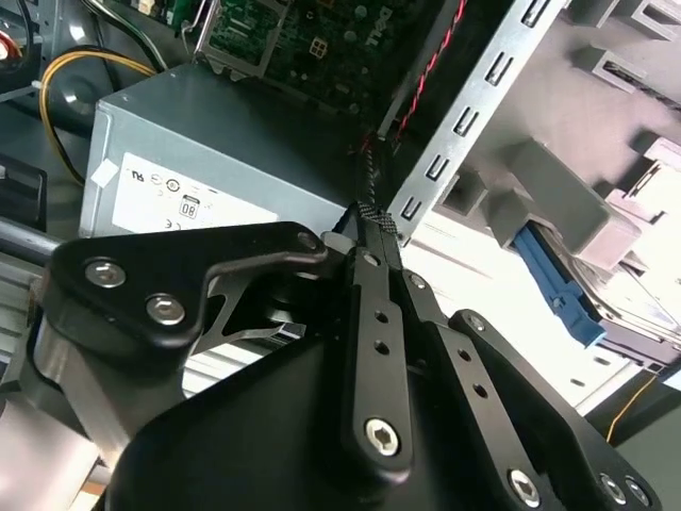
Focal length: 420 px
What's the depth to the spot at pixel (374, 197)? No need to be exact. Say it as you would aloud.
Twenty-one centimetres.
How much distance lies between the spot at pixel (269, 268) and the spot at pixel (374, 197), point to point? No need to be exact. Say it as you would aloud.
Twelve centimetres.
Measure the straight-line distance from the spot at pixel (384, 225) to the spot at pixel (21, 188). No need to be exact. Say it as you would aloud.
Nineteen centimetres.
